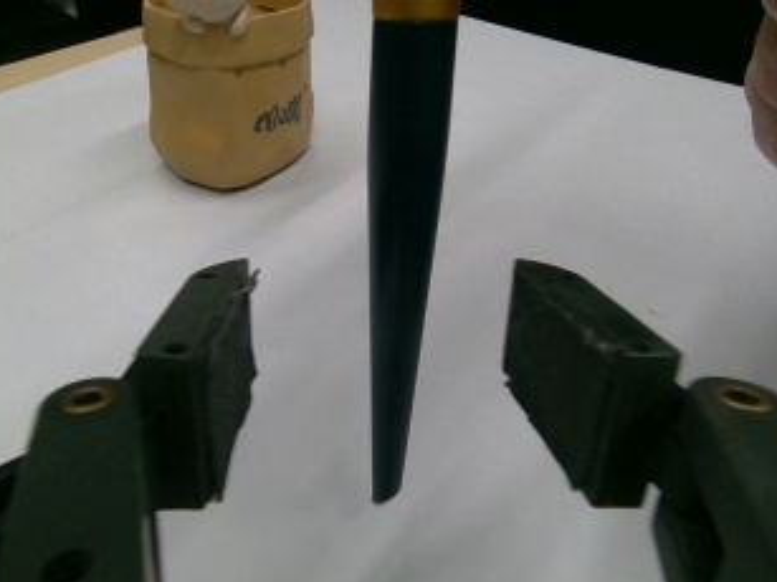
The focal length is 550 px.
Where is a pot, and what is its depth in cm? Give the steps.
Pixel: (229, 97)
Opposite edges: (150, 96), (312, 96)
Apparent size = 312 − 150 = 162 px
Real size ≈ 7.6 cm
Distance from the camera = focal length × real size ÷ apparent size = 550 × 7.6 ÷ 162 = 25.8 cm
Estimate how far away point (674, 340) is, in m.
0.211
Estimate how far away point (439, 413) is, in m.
0.183
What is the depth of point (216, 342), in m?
0.079
